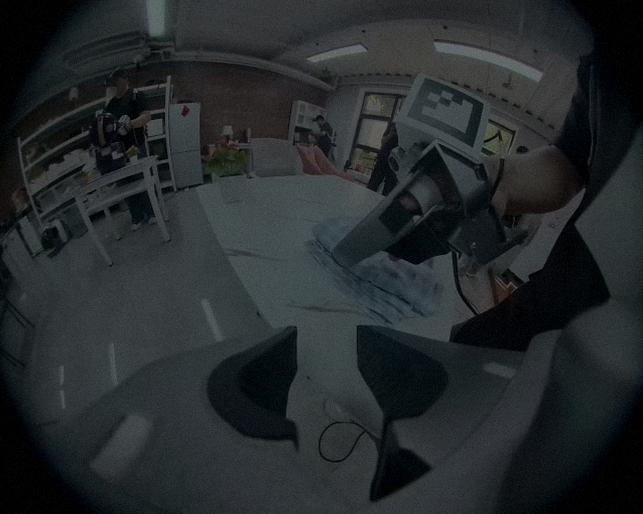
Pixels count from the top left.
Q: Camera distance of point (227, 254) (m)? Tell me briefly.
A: In camera coordinates, point (227, 254) has a depth of 0.210 m.
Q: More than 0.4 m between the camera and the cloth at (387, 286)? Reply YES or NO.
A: NO.
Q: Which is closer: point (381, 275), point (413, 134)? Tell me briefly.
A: Measured from the camera, the closer of point (381, 275) and point (413, 134) is point (413, 134).
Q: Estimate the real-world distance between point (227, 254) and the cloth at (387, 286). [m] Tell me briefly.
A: The vector from point (227, 254) to the cloth at (387, 286) has a length of 0.240 m.
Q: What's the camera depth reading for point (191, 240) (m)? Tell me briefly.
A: From the lens, point (191, 240) is about 1.241 m away.
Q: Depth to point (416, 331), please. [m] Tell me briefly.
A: The camera is separated from point (416, 331) by 0.167 m.
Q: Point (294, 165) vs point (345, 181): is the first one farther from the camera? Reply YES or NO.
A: YES.
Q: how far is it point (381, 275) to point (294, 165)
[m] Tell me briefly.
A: Point (381, 275) and point (294, 165) are 1.672 m apart.
